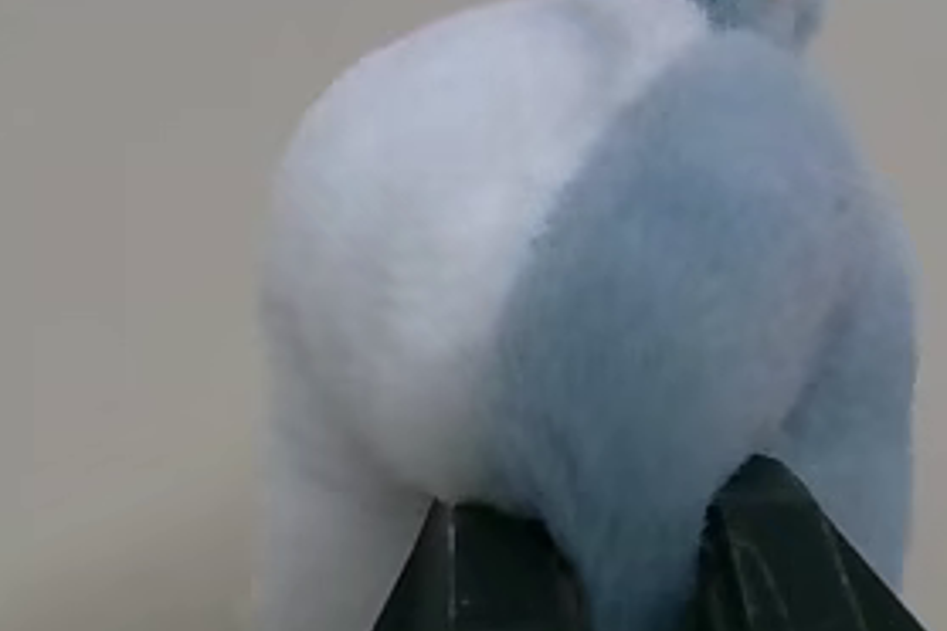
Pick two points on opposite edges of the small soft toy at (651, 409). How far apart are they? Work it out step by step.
Real size ~ 5.1 cm
Edge pixels: (268, 359), (908, 444)
Size in pixels = sqrt((908 - 268)**2 + (444 - 359)**2) = 646 px
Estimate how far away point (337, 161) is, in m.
0.090
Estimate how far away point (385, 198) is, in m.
0.085
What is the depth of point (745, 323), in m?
0.078
